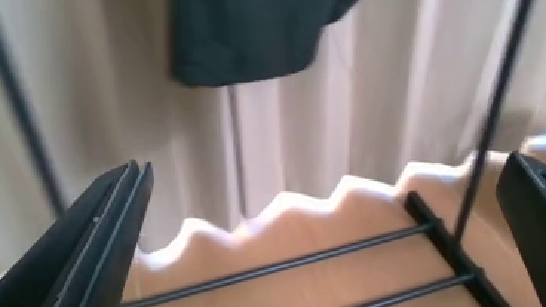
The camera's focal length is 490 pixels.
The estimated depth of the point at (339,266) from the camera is 1106 mm.
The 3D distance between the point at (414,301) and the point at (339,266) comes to 185 mm.
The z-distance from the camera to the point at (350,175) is 1288 mm.
